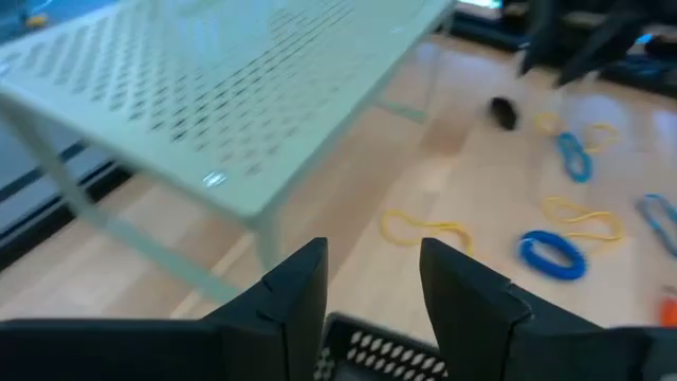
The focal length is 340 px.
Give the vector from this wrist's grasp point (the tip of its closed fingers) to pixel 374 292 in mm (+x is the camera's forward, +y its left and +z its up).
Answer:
(177, -18, -64)

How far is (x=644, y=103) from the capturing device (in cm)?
49.0

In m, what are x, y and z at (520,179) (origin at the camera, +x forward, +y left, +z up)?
(0.380, -0.200, 0.016)

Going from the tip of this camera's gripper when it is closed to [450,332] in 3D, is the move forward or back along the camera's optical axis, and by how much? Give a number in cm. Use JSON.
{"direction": "back", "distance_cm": 2.6}

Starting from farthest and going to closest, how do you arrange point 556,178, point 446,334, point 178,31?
point 556,178
point 178,31
point 446,334

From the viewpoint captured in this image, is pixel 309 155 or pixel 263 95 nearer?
pixel 309 155

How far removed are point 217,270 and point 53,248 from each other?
0.149m

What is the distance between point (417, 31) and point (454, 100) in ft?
0.745

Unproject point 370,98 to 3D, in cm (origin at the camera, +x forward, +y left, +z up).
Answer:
(21.7, -1.8, 6.0)

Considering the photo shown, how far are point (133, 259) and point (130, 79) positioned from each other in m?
0.163

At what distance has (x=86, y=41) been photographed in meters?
0.236

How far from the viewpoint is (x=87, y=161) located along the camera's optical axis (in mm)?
342

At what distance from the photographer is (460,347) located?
78mm

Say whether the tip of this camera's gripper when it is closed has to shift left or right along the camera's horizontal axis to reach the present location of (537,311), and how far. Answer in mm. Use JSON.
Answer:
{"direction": "right", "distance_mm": 26}

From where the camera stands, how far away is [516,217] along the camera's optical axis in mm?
345

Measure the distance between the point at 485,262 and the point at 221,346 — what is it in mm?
313

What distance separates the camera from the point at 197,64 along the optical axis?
224mm

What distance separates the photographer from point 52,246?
30.0 centimetres

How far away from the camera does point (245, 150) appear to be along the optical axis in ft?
0.564

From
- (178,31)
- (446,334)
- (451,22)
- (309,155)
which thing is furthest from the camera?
(451,22)

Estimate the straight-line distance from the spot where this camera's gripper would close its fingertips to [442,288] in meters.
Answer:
0.028

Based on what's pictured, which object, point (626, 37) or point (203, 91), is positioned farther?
point (626, 37)

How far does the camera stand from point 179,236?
31.3 cm

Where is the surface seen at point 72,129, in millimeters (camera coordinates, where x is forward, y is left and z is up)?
(181, 144, 34)

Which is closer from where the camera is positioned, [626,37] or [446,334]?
[446,334]

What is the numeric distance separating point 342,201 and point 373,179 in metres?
0.047

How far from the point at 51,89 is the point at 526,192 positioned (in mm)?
411
